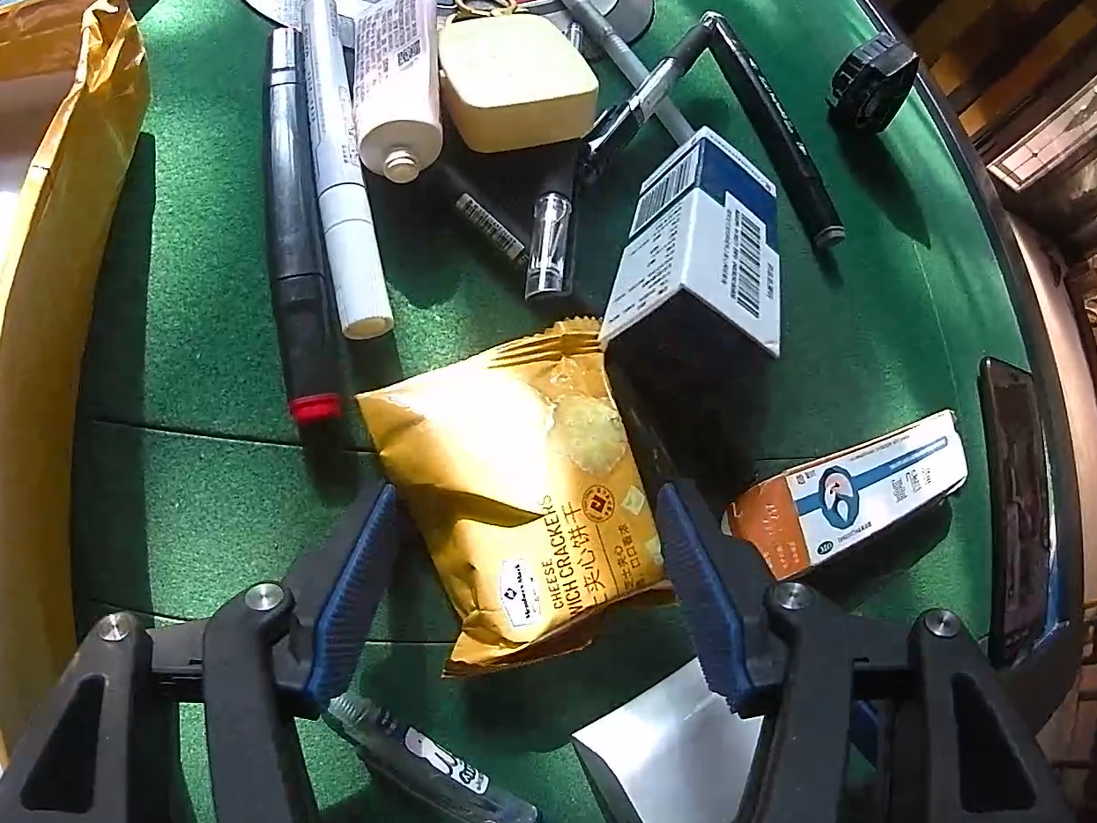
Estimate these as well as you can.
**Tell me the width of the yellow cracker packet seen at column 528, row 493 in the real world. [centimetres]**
approx. 5.3 centimetres

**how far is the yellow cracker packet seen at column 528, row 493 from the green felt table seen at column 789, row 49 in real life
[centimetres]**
approx. 32.8 centimetres

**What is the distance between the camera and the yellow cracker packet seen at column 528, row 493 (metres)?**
approx. 0.118 metres

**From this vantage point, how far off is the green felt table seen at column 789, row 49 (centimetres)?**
approx. 28.2 centimetres

